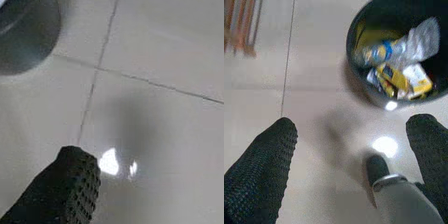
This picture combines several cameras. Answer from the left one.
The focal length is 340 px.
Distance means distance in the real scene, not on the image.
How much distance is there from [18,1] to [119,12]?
0.834ft

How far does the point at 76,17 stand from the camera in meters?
0.644

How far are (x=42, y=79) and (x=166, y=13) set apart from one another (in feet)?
0.844

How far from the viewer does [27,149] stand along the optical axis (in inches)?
24.17

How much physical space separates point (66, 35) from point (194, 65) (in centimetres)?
24.2

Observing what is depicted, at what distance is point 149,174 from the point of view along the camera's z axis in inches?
23.93

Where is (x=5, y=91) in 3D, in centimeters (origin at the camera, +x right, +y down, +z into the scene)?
(-18.7, -3.5, 62.7)

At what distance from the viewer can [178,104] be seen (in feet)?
2.030

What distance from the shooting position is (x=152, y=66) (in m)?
0.628

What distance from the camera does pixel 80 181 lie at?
0.267ft

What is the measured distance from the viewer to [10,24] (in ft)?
1.424

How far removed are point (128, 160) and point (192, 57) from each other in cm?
22.2

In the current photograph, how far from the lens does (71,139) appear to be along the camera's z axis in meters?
0.617

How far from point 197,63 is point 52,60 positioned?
0.869 feet

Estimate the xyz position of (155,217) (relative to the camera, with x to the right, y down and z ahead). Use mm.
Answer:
(78, 190, 598)

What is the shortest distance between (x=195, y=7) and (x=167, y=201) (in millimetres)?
363

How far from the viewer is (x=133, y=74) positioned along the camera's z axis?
24.88 inches

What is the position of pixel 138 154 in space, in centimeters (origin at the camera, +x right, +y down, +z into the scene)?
(4.8, 7.7, 61.2)
